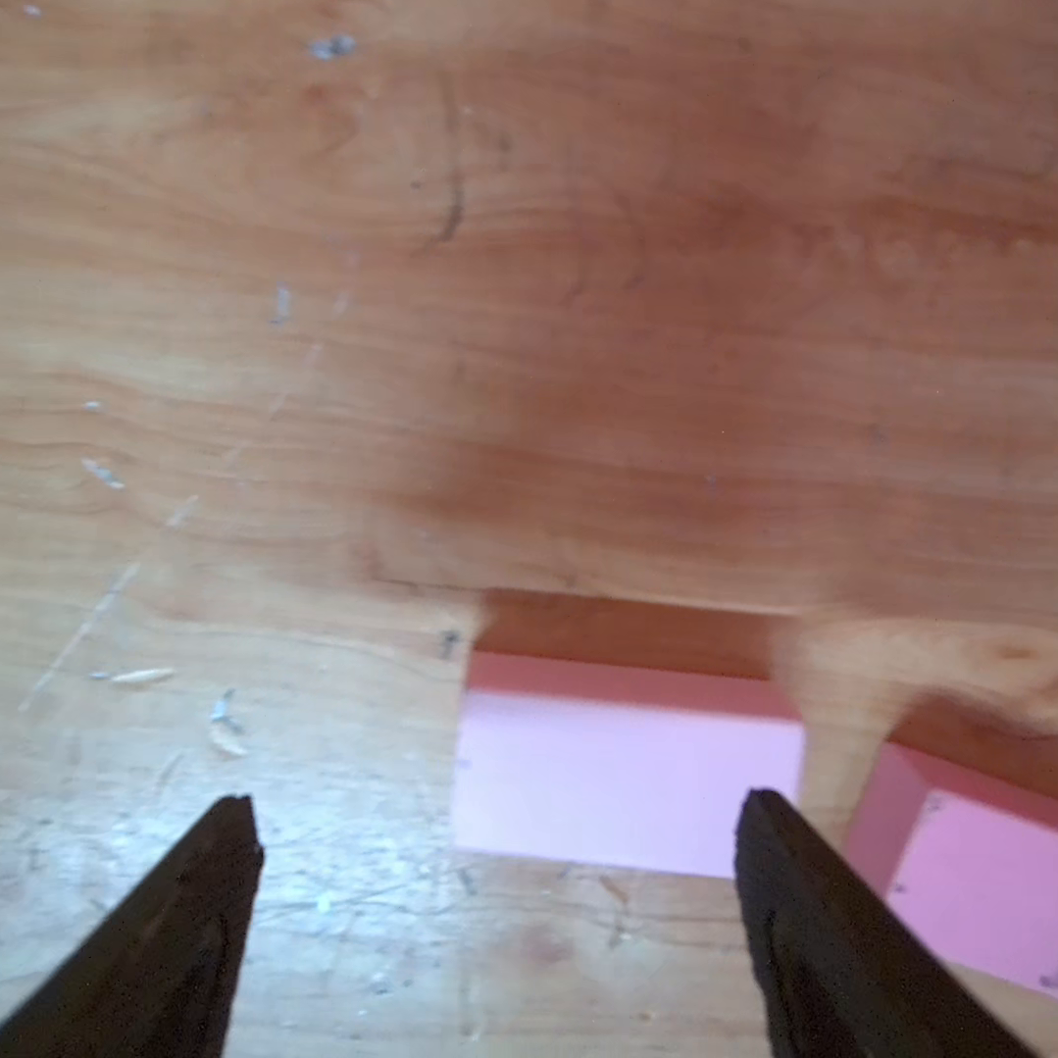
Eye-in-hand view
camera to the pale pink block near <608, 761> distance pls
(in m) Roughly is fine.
The depth of the pale pink block near <608, 761> is 0.11 metres.

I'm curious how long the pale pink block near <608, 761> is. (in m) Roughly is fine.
The longest visible dimension of the pale pink block near <608, 761> is 0.06 metres.

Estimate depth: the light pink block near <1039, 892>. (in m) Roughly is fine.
The distance between the lens and the light pink block near <1039, 892> is 0.11 metres.

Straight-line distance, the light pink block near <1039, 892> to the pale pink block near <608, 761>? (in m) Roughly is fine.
A string stretched from the light pink block near <1039, 892> to the pale pink block near <608, 761> would measure 0.08 metres.

